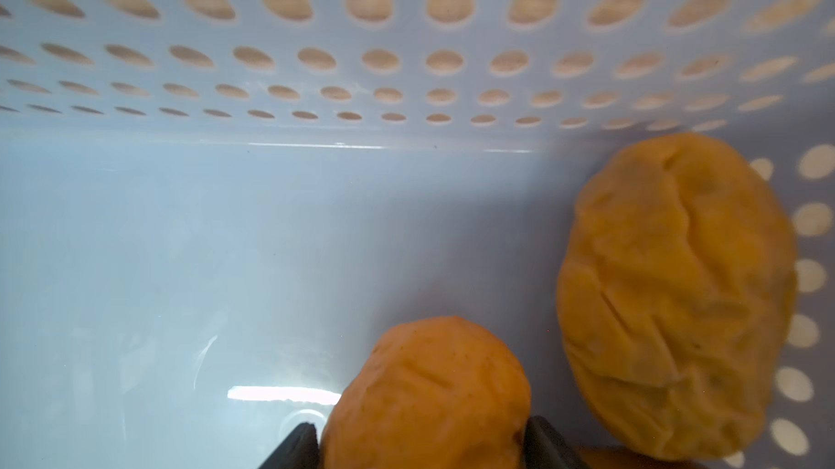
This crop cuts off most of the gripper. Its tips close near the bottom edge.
[request] How far would the fingers have to move in a straight line to touch the bigger wrinkled orange-brown potato at pixel <672, 294>? Answer in a sentence.
[reply] That's about 7.8 cm.
[request] Check the distance from my fingertips to the small wrinkled orange-brown potato at pixel <421, 427>. Answer in a sentence.
[reply] Distance is 2.4 cm.
